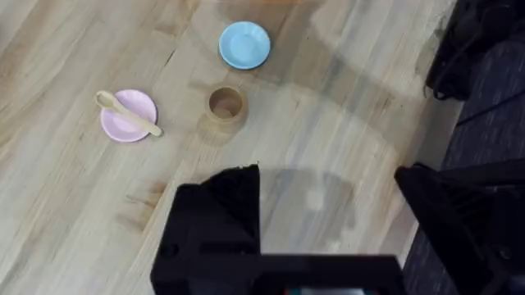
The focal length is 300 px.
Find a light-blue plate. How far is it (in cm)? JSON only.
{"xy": [244, 39], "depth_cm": 46.9}
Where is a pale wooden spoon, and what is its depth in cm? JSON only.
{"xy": [107, 101], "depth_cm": 43.5}
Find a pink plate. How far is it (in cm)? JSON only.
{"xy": [120, 129], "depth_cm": 43.7}
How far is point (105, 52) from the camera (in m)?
0.46
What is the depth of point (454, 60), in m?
0.44
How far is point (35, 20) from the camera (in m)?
0.46
